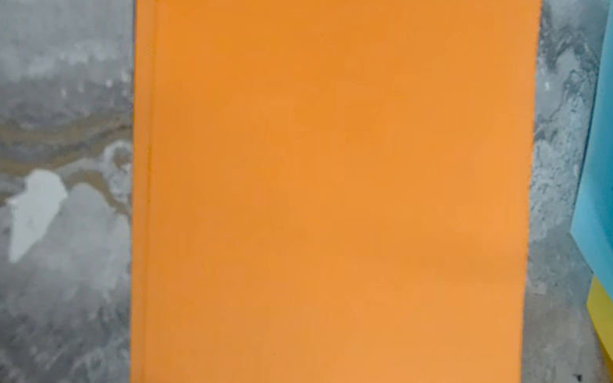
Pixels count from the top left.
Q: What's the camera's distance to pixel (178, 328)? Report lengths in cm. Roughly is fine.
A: about 9 cm
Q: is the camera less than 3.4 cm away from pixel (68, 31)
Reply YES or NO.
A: NO
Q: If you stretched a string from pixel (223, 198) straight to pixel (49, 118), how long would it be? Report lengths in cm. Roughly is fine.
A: about 3 cm
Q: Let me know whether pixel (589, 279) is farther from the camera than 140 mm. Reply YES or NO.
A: YES
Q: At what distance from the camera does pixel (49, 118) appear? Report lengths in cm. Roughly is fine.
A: about 7 cm
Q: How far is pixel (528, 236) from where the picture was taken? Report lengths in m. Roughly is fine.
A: about 0.21 m
